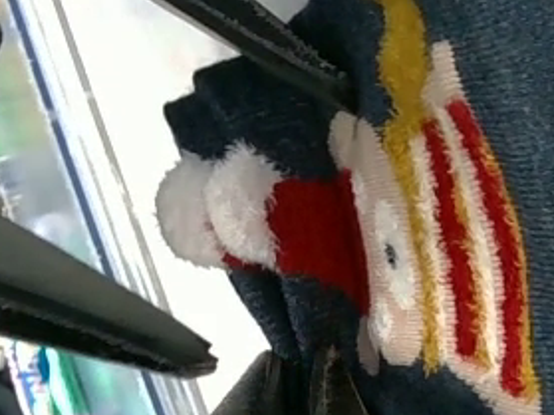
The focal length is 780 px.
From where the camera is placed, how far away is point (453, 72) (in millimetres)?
103

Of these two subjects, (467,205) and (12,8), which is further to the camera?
(12,8)

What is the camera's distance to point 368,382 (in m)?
0.14

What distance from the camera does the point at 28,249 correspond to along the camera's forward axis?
15.4 cm

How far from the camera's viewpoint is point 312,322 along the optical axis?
13.8 cm

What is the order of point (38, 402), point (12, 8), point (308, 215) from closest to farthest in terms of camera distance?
1. point (308, 215)
2. point (12, 8)
3. point (38, 402)

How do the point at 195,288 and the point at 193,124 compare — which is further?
the point at 195,288

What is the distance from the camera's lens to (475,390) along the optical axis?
4.39 inches

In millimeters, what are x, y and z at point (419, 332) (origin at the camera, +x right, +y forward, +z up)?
(23, 123, -20)

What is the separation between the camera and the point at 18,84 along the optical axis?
50.4 cm

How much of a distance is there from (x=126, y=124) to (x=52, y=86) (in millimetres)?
106

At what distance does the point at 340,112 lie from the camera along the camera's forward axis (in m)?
0.14

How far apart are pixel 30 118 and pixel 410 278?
1.370 ft

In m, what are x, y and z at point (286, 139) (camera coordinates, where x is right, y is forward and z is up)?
(0.002, 0.137, 0.011)

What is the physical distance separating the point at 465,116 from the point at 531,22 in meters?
0.02

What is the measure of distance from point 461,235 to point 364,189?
0.03 meters

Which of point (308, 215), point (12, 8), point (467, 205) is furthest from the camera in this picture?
point (12, 8)

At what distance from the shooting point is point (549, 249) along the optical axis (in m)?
0.09

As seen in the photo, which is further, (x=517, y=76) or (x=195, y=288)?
(x=195, y=288)

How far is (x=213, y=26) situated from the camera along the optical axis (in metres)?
0.13

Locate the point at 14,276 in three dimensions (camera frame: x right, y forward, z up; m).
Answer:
(-0.044, 0.133, -0.012)

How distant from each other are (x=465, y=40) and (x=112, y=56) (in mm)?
216

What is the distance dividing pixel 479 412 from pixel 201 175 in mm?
62
